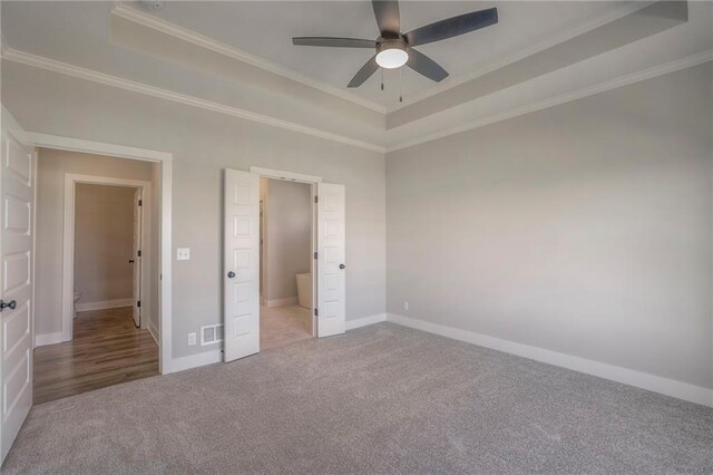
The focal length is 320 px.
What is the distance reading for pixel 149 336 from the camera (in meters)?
4.54

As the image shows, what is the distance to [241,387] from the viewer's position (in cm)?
297

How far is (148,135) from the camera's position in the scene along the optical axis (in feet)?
10.5

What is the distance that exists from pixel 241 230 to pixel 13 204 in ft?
5.96

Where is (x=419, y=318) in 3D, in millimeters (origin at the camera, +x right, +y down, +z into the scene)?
(944, 1212, 4824)

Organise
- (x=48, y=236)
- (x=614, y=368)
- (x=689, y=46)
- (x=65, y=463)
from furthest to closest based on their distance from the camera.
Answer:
(x=48, y=236), (x=614, y=368), (x=689, y=46), (x=65, y=463)

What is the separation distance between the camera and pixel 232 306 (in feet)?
11.9

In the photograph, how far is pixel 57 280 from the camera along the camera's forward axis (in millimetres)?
4188

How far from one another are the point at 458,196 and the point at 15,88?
14.9 ft

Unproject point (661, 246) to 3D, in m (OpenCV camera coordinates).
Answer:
(2.70, 0.08, 2.85)

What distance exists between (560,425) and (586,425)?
0.19m

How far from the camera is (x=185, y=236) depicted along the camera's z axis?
340 cm

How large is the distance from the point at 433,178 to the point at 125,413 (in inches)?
167

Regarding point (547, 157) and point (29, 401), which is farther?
point (547, 157)

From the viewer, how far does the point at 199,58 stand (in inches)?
114

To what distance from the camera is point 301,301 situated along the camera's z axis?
6.52m

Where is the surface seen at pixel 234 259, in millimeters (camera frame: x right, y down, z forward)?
(-1385, 247, 3652)

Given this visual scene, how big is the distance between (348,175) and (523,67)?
8.45 feet

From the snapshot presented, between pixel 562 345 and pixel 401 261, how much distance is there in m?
2.36

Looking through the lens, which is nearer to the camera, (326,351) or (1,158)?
(1,158)

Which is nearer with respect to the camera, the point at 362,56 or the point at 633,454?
the point at 633,454

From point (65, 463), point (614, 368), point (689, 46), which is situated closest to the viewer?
point (65, 463)

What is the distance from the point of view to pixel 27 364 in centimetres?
252
